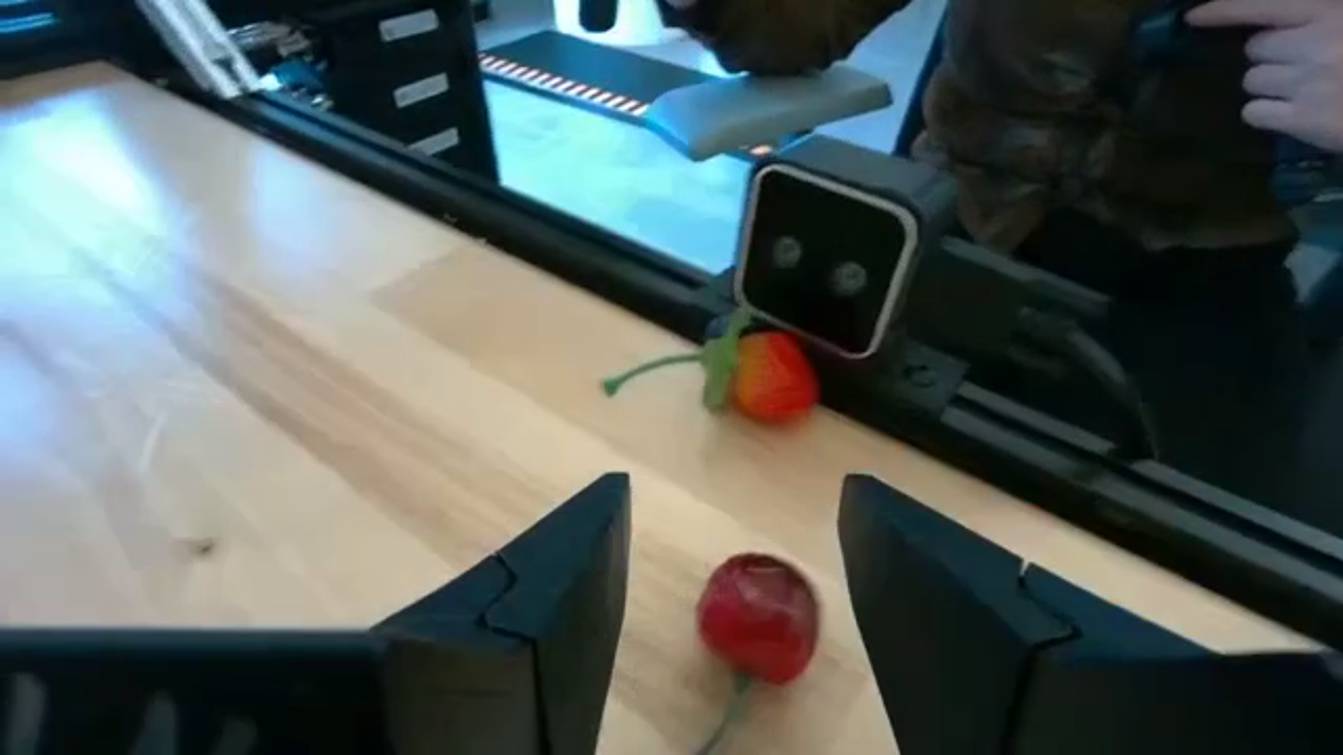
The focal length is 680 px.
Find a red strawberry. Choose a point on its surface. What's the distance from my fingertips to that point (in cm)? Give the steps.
Where the fingertips would meet: at (740, 503), depth ≈ 11.0 cm
Red strawberry: at (777, 386), depth ≈ 17.0 cm
Ahead = object depth − fingertip depth = 17.0 − 11.0 = 6.0 cm
Right of the fingertips ≈ 1.5 cm
Down from the fingertips ≈ -1.8 cm
Distance = √(ahead² + right² + down²) = √(6.0² + 1.5² + (-1.8)²) = 6.4 cm
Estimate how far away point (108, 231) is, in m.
0.243
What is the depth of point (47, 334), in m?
0.200
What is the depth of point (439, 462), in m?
0.168
